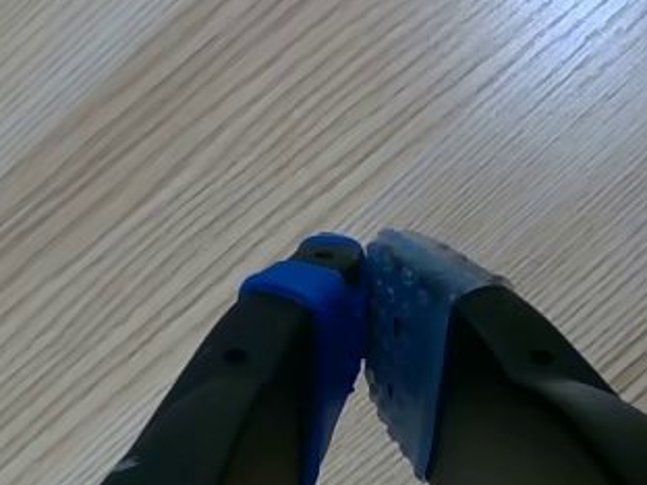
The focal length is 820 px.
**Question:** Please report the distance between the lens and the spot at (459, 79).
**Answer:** 199 mm

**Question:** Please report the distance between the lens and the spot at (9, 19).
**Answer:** 250 mm

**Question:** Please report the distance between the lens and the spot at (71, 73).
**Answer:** 237 mm

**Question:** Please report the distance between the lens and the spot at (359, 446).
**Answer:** 186 mm

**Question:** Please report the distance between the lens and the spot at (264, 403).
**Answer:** 84 mm

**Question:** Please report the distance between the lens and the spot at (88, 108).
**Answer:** 232 mm

